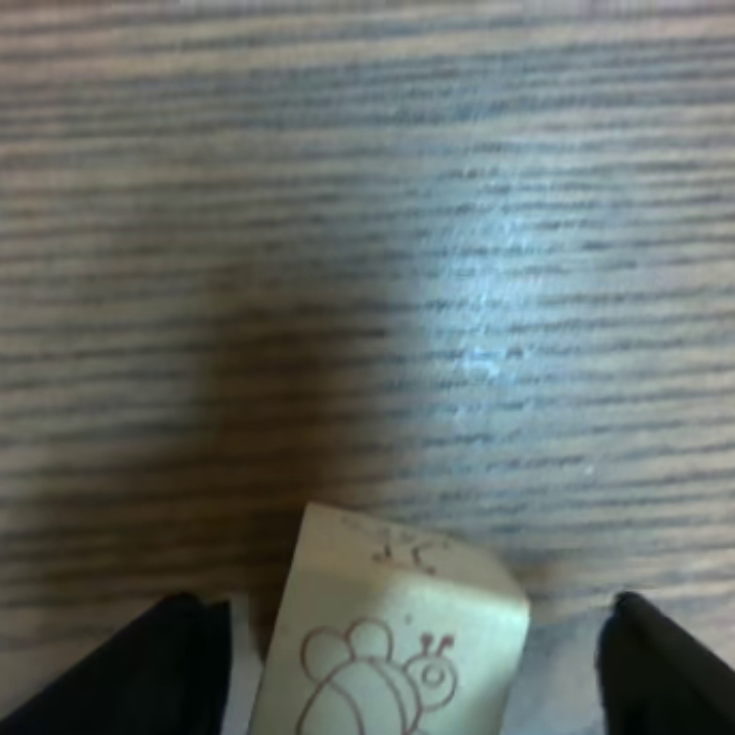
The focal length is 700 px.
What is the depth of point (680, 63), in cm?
11.5
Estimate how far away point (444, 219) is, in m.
0.114
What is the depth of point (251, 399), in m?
0.114
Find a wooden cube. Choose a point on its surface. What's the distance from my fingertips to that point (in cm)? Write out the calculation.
Where the fingertips would meet: at (380, 634), depth ~ 9.5 cm
Wooden cube: at (401, 620), depth ~ 8.4 cm
Ahead = object depth - fingertip depth = 8.4 - 9.5 = -1.1 cm
Right of the fingertips ~ 0.3 cm
Down from the fingertips ~ -0.6 cm
Straight-line distance = sqrt(ahead**2 + right**2 + down**2) = sqrt((-1.1)**2 + 0.3**2 + (-0.6)**2) = 1.3 cm
